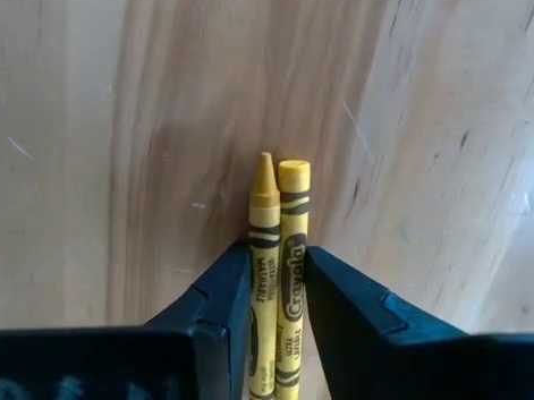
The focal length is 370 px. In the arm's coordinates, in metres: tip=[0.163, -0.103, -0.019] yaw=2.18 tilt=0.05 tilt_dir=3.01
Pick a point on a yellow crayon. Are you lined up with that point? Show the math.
Yellow crayon: at (293, 168)
Where the gripper would land: (285, 259)
Gap right in the picture ≈ 0.000 m
Gap up in the picture ≈ 0.029 m
Picture right, in the arm's axes = (cos(yaw), sin(yaw)) = (cos(2.18), sin(2.18)) = (-0.572, 0.820)
Picture up, in the arm's axes = (-sin(yaw), cos(yaw)) = (-0.820, -0.572)
Move = gap right · picture right + gap up · picture up = 0.000 · (-0.572, 0.820) + 0.029 · (-0.820, -0.572) = (-0.024, -0.017) m
New position = tip + move = (0.163, -0.103) + (-0.024, -0.017) = (0.139, -0.120) m
Length of the move = √((-0.024)² + (-0.017)²) = 0.029 m
Lined up (within 0.02 m)? 0.029 ≥ 0.02, so no
